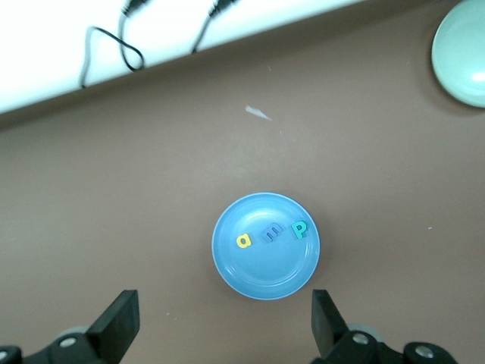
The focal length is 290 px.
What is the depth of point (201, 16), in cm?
53.4
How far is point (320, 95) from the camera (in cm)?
55.7
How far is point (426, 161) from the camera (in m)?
0.544
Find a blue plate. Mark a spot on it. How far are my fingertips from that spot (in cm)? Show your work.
Where the fingertips would meet: at (226, 296), depth ≈ 16.4 cm
Blue plate: at (265, 238), depth ≈ 55.3 cm
Ahead = object depth - fingertip depth = 55.3 - 16.4 = 38.9 cm
Right of the fingertips ≈ 4.9 cm
Down from the fingertips ≈ 3.7 cm
Straight-line distance = √(ahead² + right² + down²) = √(38.9² + 4.9² + 3.7²) = 39.4 cm
